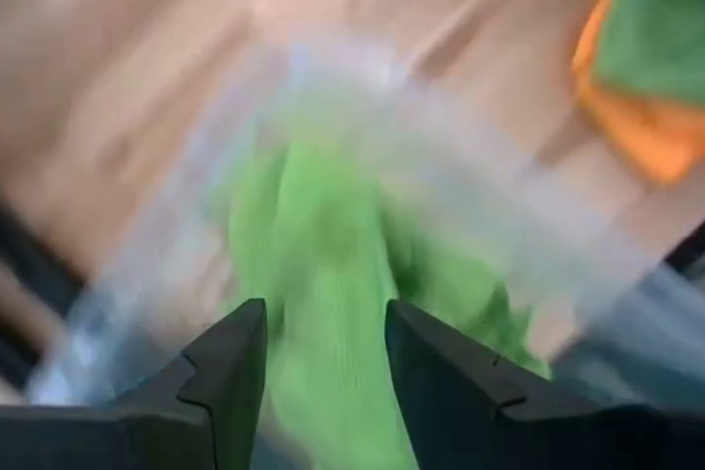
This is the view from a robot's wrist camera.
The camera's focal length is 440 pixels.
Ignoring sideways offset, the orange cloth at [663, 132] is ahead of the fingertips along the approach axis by 19.5 centimeters.
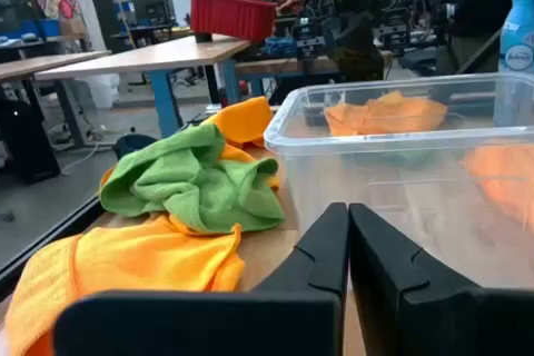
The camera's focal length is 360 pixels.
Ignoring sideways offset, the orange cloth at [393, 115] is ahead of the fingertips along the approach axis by 29.9 centimeters.
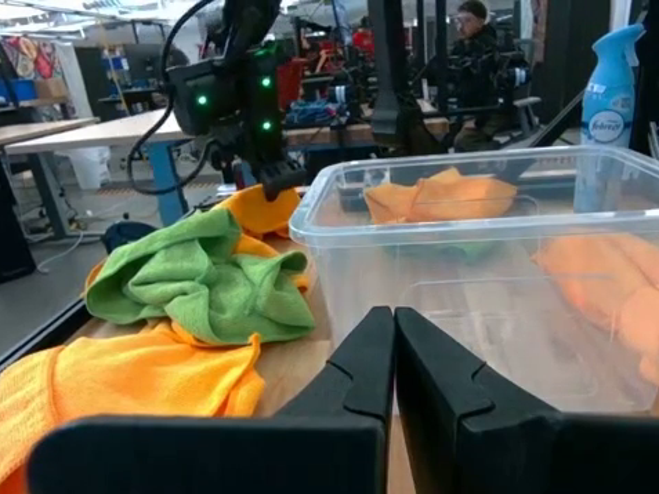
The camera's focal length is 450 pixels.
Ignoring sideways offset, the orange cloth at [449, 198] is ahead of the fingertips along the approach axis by 29.9 centimeters.
